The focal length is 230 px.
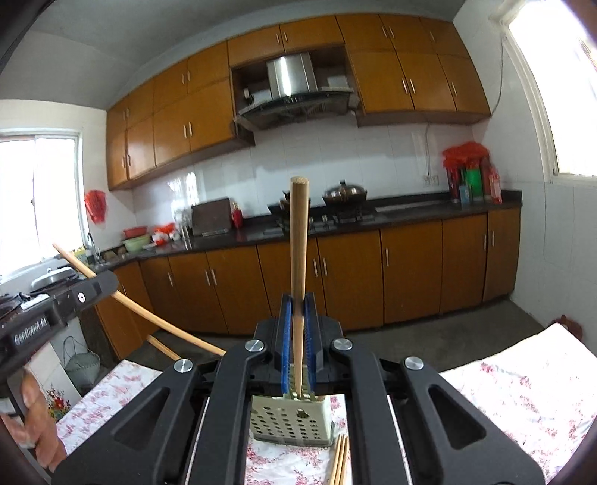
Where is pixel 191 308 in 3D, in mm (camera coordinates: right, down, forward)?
(-828, 513, 1612)

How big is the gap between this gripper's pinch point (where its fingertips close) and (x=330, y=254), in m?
1.24

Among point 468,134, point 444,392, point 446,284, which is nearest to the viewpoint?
point 444,392

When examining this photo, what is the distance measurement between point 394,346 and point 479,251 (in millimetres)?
846

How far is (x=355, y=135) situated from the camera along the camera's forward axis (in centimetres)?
169.6

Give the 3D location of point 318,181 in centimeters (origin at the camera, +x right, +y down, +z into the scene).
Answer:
(16.7, -49.4, 182.0)

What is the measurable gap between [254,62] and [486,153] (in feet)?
6.56

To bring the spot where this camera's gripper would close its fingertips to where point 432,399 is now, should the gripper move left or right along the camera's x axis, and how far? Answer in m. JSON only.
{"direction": "right", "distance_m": 0.042}

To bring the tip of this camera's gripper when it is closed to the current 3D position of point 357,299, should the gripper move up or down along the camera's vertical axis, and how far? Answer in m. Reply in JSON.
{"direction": "down", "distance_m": 0.320}

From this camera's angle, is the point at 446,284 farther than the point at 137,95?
No

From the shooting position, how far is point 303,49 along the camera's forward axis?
1.27m

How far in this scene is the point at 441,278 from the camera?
1.27 m

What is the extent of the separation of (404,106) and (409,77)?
259 mm

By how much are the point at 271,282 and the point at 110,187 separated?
2.00 metres

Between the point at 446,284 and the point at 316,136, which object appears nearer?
the point at 446,284

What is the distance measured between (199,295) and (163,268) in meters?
0.38

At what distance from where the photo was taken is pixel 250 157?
6.127 feet

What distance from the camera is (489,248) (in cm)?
115.7

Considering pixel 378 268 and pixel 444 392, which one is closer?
pixel 444 392

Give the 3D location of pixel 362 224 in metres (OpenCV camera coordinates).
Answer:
(0.374, -0.103, 1.298)

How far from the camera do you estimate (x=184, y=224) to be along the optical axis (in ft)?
6.53

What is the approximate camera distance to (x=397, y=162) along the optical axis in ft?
5.52

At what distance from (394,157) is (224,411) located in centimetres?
196.6

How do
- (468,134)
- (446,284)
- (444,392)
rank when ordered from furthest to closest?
(468,134)
(446,284)
(444,392)

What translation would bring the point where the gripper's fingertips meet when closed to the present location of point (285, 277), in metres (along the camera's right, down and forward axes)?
(-0.079, 0.183, 1.297)

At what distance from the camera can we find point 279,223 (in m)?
1.68

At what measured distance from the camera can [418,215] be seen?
1.28m
